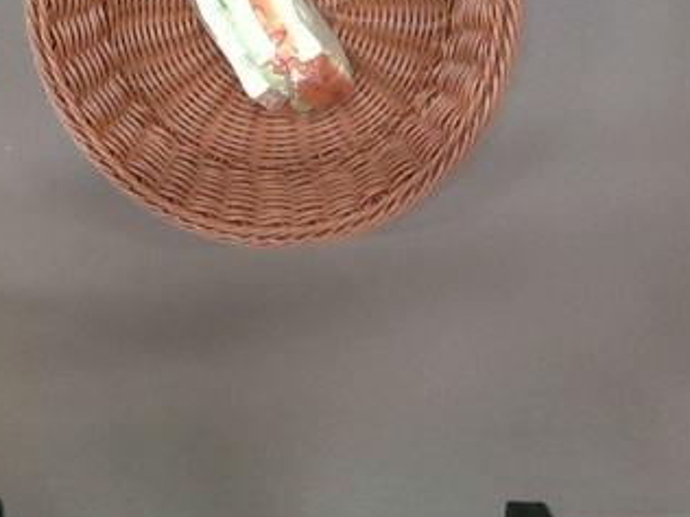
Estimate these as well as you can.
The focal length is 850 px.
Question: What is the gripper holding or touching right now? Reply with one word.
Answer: Nothing

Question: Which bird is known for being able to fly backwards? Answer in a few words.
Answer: The hummingbird

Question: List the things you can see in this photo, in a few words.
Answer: Basket, wrapped food item, grey surface, dark gripper tips

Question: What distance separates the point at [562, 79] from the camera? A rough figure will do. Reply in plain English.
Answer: Seen from the camera, the point at [562, 79] lies at a depth of 565 mm.

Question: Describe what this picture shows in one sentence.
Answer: A round woven basket with a wrapped food item inside it sits on a plain grey surface, seen from above.

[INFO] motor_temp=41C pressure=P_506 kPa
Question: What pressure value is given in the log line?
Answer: The pressure in the log line is P_506 kPa.

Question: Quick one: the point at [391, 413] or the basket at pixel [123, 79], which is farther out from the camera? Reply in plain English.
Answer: Of the two, the basket at pixel [123, 79] and the point at [391, 413], the farther is the point at [391, 413].

